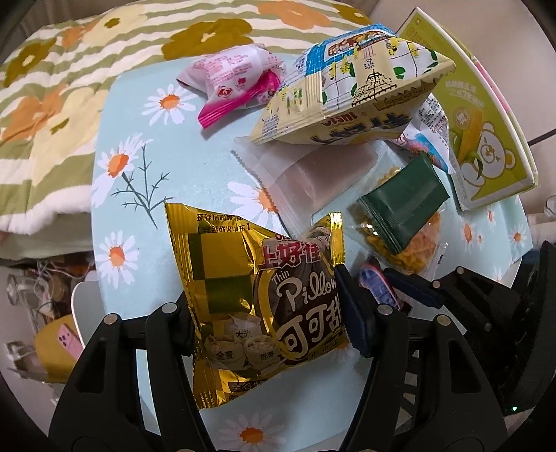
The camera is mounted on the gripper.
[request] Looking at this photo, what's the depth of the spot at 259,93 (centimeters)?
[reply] 15.7 centimeters
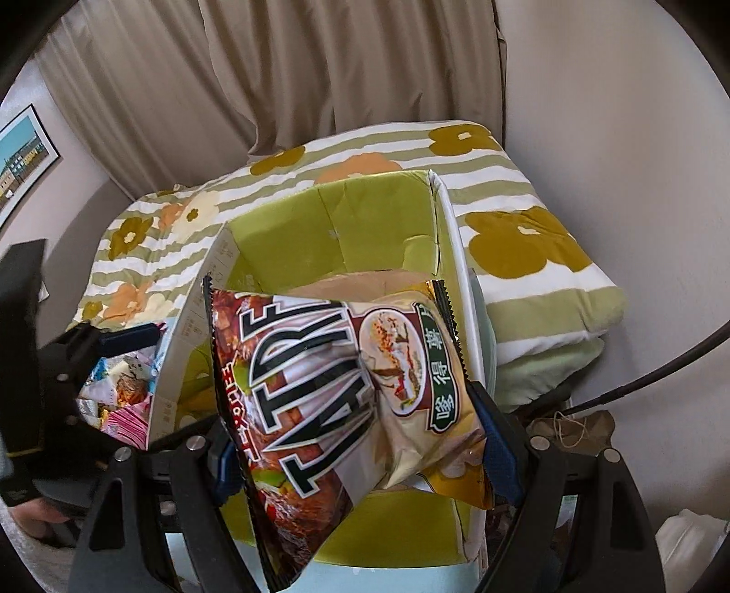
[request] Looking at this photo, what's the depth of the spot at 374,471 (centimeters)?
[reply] 8.9 centimeters
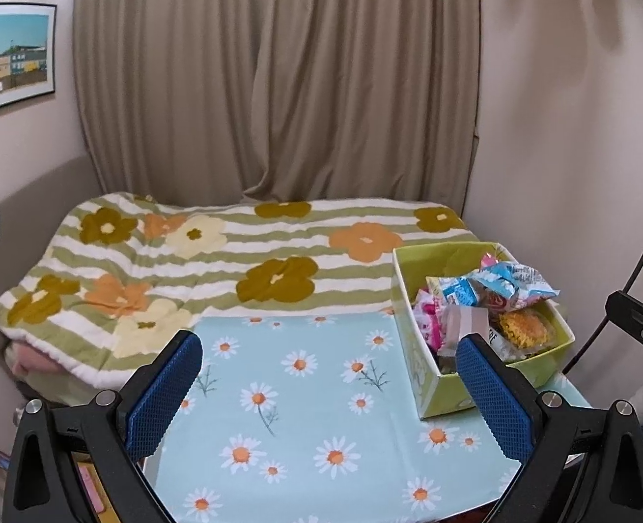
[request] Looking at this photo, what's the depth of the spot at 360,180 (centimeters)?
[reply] 160.8 centimeters
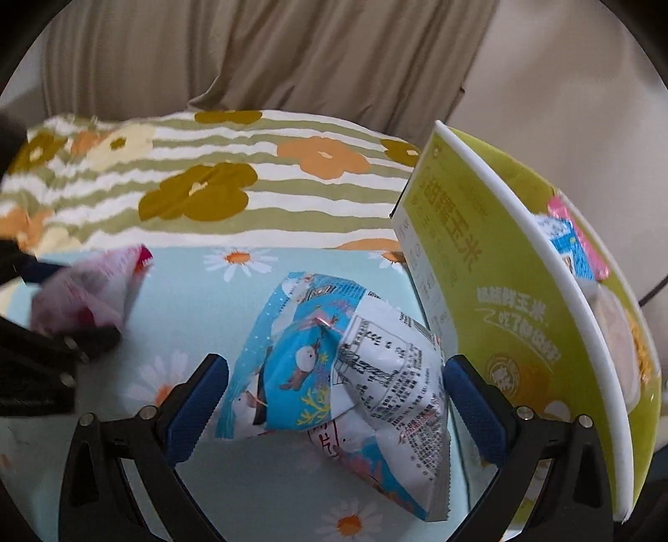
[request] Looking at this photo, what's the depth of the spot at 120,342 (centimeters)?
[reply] 12.2 centimeters
